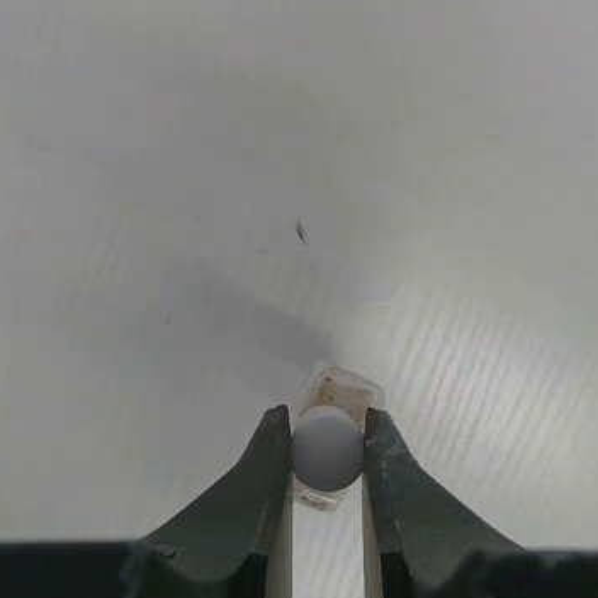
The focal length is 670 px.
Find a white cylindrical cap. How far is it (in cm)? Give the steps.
Location: (327, 444)
Edges: (327, 406), (327, 491)
Size in pixels = 491 - 406 = 85 px
Real size ≈ 1.7 cm
Depth = focal length · real size / size in pixels = 670 · 1.7 / 85 = 13.4 cm
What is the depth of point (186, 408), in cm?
21.3
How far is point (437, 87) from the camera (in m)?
0.206
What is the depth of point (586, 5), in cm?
20.6
